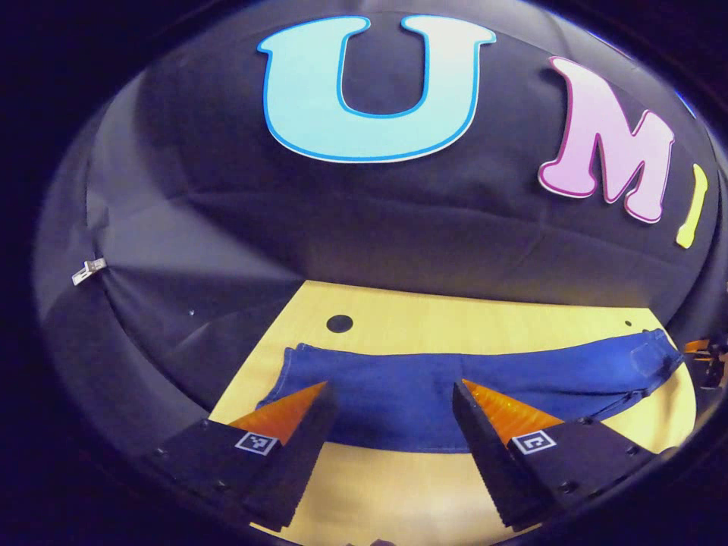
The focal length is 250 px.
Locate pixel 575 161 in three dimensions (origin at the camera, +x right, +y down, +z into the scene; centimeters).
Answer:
(29.6, -19.1, 21.3)

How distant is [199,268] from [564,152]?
723mm

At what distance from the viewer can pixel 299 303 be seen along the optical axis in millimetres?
542

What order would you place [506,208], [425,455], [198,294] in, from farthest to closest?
[198,294]
[506,208]
[425,455]

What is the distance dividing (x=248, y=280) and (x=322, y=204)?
0.300m

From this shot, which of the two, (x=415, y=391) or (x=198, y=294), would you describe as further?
(x=198, y=294)

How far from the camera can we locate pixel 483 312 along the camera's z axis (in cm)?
48.7

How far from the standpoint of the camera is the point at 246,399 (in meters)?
0.317

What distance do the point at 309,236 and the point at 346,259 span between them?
9.2 centimetres

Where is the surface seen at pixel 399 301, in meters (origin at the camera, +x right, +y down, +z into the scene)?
(0.079, 0.073, 0.538)

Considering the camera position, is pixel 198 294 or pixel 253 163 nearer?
pixel 253 163

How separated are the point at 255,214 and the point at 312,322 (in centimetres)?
27.2

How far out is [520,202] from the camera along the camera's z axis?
296 millimetres

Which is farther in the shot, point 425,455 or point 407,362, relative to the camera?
point 407,362

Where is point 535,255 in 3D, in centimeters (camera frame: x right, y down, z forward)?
(31.2, -4.0, 36.6)

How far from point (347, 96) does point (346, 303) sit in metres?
0.452

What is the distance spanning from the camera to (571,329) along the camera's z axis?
0.398 metres

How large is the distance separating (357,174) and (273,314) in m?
0.443

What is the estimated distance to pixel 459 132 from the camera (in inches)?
9.53

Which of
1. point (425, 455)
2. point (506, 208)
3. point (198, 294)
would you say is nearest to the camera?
point (425, 455)

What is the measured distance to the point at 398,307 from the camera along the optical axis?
520 millimetres

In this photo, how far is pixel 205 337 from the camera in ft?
1.697

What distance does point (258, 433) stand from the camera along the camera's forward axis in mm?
77
